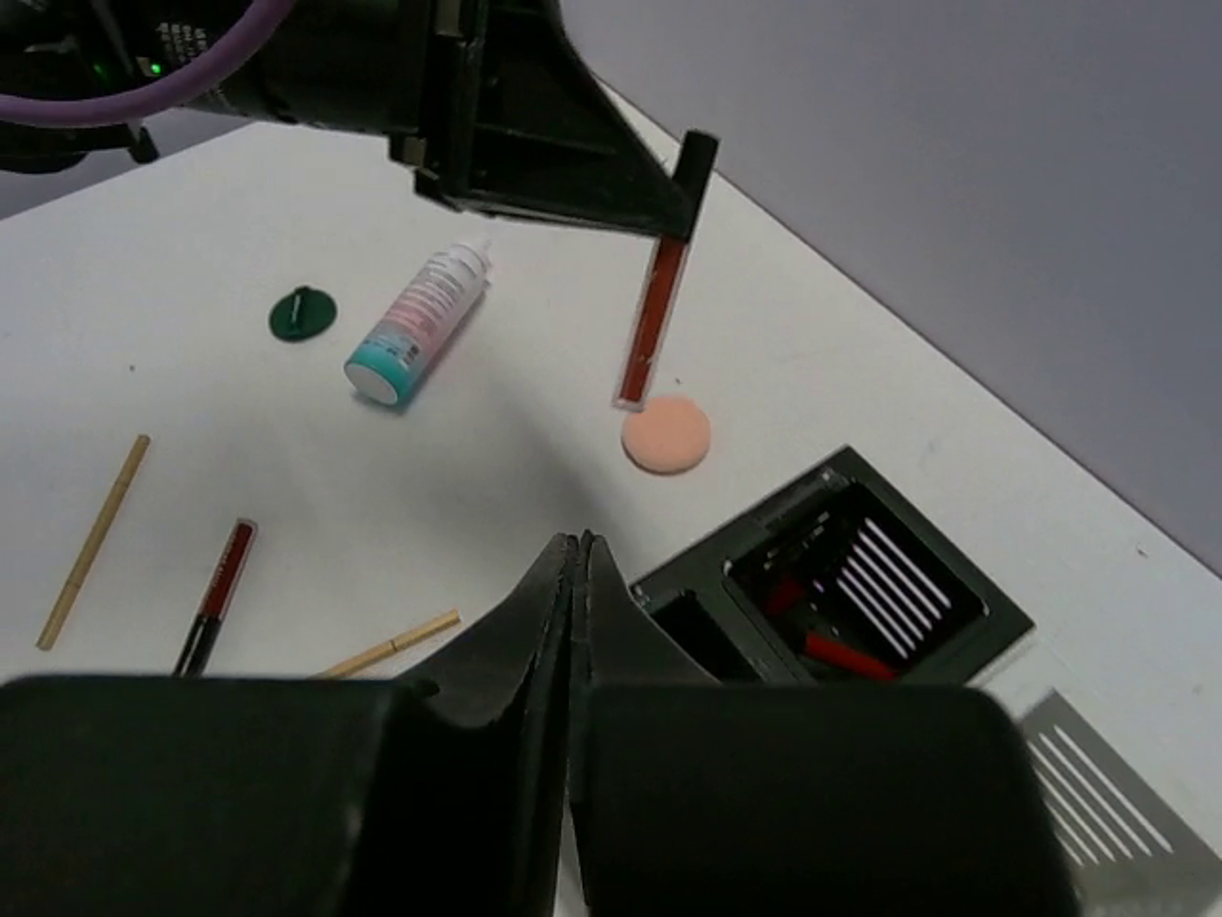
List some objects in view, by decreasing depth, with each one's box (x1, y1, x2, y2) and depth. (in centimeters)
dark green round lid: [269, 287, 338, 342], 57.0 cm
pink and teal bottle: [344, 239, 491, 407], 50.0 cm
round pink sponge: [622, 395, 710, 474], 49.6 cm
wooden stick: [36, 434, 151, 651], 45.3 cm
wooden stick: [317, 609, 460, 678], 42.9 cm
black plastic organizer box: [634, 447, 1033, 684], 39.2 cm
red object: [804, 634, 897, 682], 35.4 cm
red object: [615, 239, 687, 411], 27.4 cm

